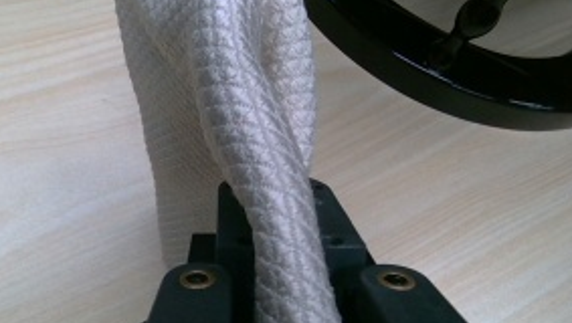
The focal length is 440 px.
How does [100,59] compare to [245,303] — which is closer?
[245,303]

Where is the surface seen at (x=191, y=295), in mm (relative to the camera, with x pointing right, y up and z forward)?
(-15, -22, 68)

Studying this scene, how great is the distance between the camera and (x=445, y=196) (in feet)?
0.732

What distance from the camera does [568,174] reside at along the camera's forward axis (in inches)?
9.81

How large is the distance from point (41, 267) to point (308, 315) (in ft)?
0.448

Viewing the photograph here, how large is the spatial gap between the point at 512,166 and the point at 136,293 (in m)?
0.197

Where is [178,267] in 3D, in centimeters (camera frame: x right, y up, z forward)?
(-1.9, -1.9, 7.6)

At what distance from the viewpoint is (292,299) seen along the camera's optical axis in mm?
70

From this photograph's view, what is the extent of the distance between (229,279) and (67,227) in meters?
0.125

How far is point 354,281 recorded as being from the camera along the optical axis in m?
0.078

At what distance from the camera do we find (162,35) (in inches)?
3.66

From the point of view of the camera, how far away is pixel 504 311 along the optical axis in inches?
8.09

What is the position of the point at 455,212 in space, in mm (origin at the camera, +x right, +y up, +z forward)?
(81, -25, 221)

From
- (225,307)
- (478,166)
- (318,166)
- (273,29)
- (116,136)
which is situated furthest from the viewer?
(478,166)

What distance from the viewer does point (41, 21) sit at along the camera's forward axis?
0.206m

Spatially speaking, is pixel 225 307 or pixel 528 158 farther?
pixel 528 158

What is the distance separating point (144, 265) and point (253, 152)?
0.377 ft

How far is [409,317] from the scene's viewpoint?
66 millimetres

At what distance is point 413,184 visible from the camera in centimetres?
22.1

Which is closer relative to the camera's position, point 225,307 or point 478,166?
point 225,307

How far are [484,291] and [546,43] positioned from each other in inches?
6.55

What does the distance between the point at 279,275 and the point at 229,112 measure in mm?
31

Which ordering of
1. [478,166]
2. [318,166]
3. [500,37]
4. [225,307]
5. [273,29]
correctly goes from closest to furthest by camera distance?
1. [225,307]
2. [273,29]
3. [318,166]
4. [478,166]
5. [500,37]
